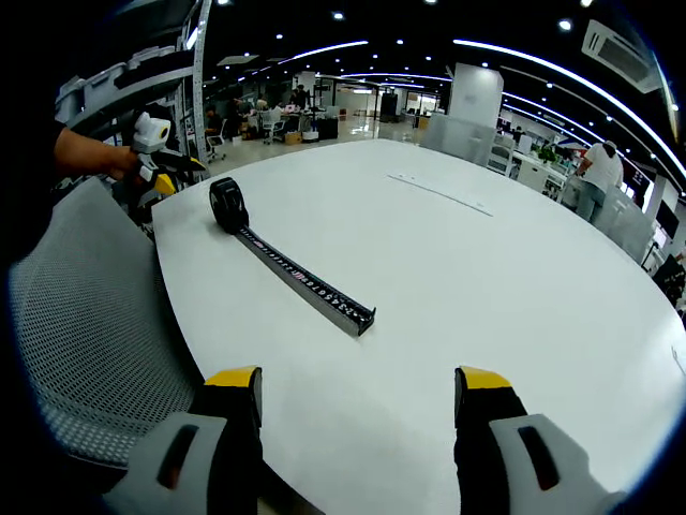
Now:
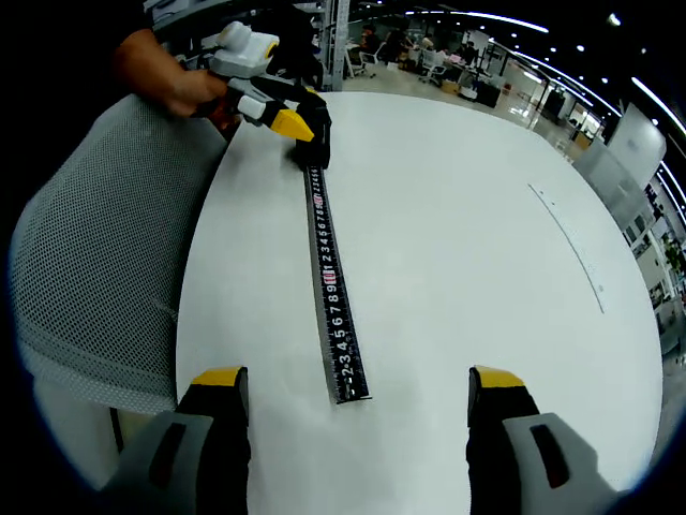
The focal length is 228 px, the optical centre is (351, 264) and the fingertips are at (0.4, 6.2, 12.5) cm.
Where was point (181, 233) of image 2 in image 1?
[153, 303]
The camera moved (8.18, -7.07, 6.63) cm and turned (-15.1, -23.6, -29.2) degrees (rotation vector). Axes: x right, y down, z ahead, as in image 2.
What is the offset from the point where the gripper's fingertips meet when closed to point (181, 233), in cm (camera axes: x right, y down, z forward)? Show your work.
Match in image 1: (153, 303)
Lens distortion: too large to triangulate
Depth by eye ≈ 22.8 cm
Right of the camera ≈ -21.6 cm
Down from the camera ≈ -4.0 cm
From the fingertips = (right, down, depth) - fingertips = (-21.6, -4.0, 22.8) - (0.4, 6.2, 12.5) = (-22.0, -10.2, 10.3) cm
Between the fingers? no
